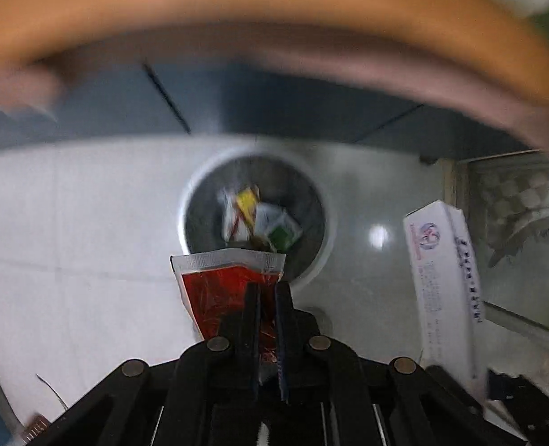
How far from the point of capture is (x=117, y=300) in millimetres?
648

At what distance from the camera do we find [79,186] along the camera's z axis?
0.60 metres

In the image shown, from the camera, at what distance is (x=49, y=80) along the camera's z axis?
0.10m

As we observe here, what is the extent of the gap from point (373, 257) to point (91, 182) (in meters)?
0.80

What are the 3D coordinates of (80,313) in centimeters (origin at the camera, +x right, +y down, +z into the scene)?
(-56.5, 27.0, 63.2)

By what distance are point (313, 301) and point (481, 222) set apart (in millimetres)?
567

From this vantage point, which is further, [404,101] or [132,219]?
[132,219]

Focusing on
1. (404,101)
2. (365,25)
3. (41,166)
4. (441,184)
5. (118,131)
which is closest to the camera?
(365,25)

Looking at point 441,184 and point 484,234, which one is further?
point 441,184

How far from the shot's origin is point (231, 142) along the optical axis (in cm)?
65.7

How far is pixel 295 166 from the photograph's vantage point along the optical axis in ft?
1.46

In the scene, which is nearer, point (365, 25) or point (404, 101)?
point (365, 25)

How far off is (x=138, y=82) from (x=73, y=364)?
0.89m

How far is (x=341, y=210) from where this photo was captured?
71.7 cm

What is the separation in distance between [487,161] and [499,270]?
12.73 inches

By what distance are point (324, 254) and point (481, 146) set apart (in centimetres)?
41.9

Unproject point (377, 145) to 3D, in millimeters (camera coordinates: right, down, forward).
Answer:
(251, -187, 618)

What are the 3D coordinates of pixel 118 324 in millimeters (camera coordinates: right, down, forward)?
(-438, 290, 652)

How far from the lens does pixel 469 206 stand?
710mm

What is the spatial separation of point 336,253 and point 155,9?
706mm

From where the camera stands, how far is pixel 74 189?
60.2 centimetres

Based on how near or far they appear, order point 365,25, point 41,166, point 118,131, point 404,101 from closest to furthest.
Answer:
1. point 365,25
2. point 404,101
3. point 118,131
4. point 41,166

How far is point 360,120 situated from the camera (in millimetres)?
420
